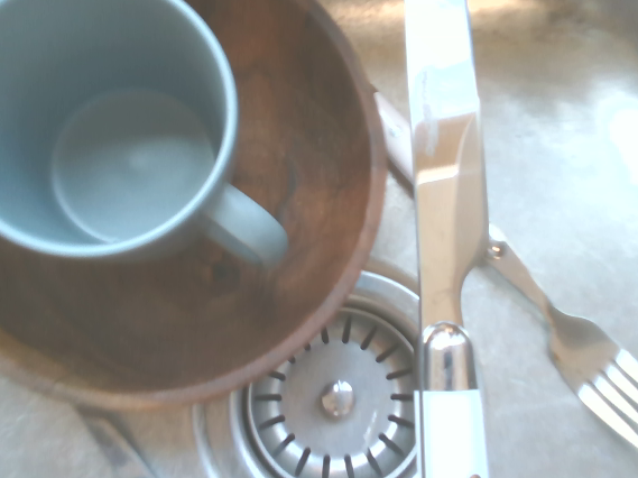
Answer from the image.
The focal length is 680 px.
Seen from the camera, the spot at pixel (278, 140) lies at a depth of 11 in.
Relative to the camera, the spot at pixel (102, 360) sits at a depth of 10 in.
Depth comparison of the spot at pixel (399, 346) and the spot at pixel (33, 356): the farther is the spot at pixel (399, 346).
The scene depth at the spot at pixel (329, 371) is 11 in.
As far as I can tell, the spot at pixel (273, 256) is 8 in from the camera.
